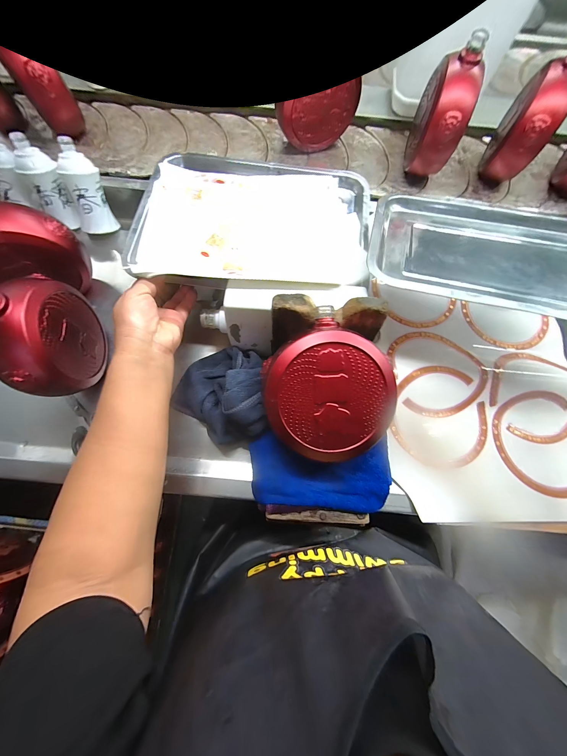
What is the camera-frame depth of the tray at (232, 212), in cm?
40.5
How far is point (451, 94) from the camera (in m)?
0.381
